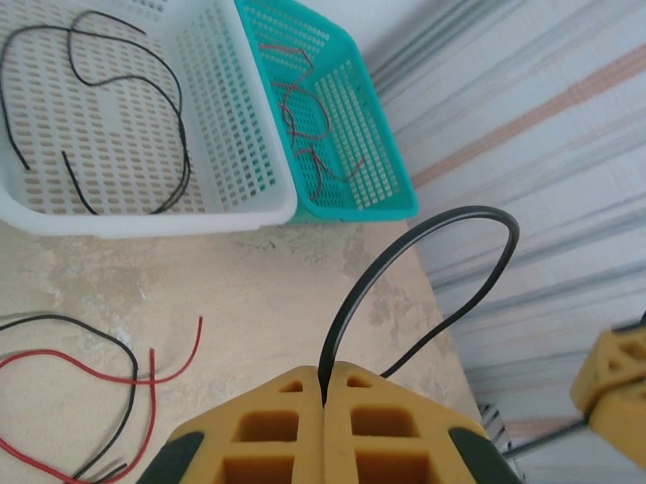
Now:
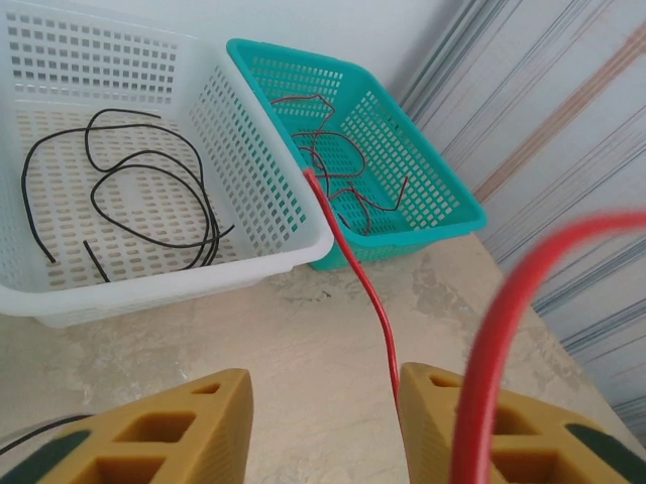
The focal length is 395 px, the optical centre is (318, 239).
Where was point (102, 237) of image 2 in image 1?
[79, 153]
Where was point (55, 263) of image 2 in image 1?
[30, 171]
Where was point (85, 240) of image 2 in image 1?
[63, 153]
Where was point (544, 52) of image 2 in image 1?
[506, 73]
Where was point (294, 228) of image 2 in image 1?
[262, 188]
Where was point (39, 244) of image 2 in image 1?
[14, 147]
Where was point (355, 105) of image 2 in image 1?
[333, 69]
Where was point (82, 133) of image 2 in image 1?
[63, 33]
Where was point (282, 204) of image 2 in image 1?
[255, 162]
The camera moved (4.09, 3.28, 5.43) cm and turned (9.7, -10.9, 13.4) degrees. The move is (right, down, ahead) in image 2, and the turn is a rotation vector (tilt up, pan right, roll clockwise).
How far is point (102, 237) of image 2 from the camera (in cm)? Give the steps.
In image 1: (79, 153)
Lens distortion: small
With the camera's turn undone = (79, 153) rotated by (-9.7, 10.9, -13.4) degrees = (169, 269)
Shift in x = 169 − 102 = 67 px
Pixels from centre = 169 − 318 = -149 px
Depth = (focal length × move right − pixels from centre × move ahead) / shift = (395 × 4.09 − (-149) × 5.43) / 67 = (1615.55 − (-809.07)) / 67 = 2424.62 / 67 = 36.2 cm
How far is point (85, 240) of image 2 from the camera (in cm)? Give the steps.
In image 1: (63, 153)
Lens distortion: small
With the camera's turn undone = (63, 153) rotated by (-9.7, 10.9, -13.4) degrees = (156, 272)
Shift in x = 156 − 85 = 71 px
Pixels from centre = 156 − 318 = -162 px
Depth = (focal length × move right − pixels from centre × move ahead) / shift = (395 × 4.09 − (-162) × 5.43) / 71 = (1615.55 − (-879.66)) / 71 = 2495.21 / 71 = 35.1 cm
